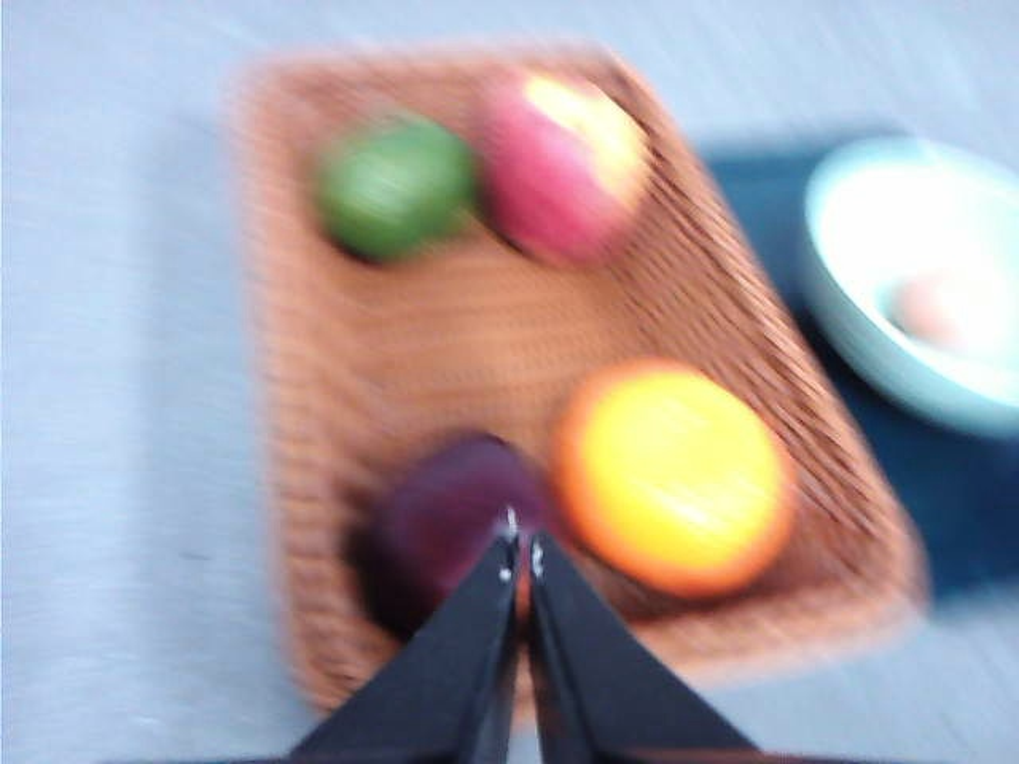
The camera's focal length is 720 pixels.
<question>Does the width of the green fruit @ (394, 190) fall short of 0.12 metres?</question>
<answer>yes</answer>
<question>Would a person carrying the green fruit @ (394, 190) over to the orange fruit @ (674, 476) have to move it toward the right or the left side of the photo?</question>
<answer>right</answer>
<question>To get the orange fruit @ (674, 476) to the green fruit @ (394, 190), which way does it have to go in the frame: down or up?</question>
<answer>up</answer>
